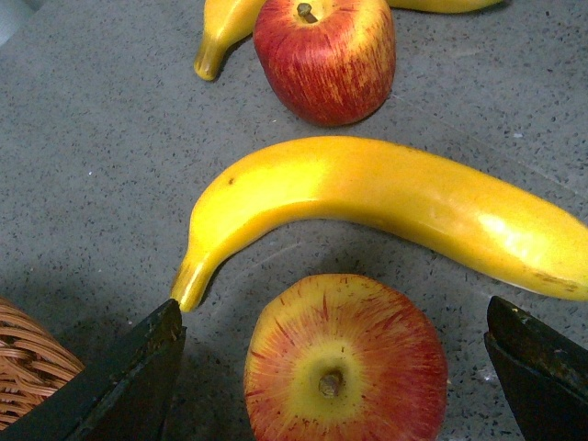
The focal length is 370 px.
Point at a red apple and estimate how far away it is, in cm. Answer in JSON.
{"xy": [344, 367], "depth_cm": 10.4}
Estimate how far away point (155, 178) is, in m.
0.24
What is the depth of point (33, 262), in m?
0.24
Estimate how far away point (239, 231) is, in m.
0.18
